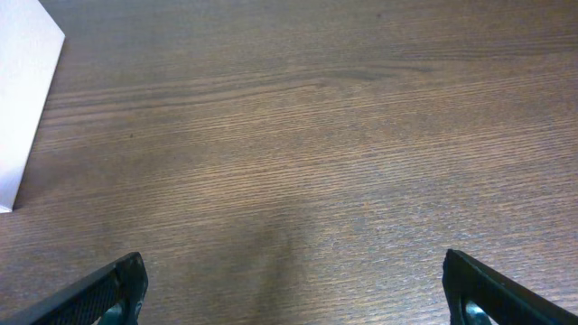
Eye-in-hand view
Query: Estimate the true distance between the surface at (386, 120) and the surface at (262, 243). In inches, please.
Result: My estimate is 5.3 inches.
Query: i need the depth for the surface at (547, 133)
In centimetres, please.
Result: I'd estimate 22.2 centimetres.
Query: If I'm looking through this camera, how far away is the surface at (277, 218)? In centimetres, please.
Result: It's 19.2 centimetres away.
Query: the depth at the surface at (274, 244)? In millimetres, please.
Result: That's 184 millimetres.
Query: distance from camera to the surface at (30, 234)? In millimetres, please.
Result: I'd estimate 190 millimetres.
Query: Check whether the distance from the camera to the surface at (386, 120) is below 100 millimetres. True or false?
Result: False
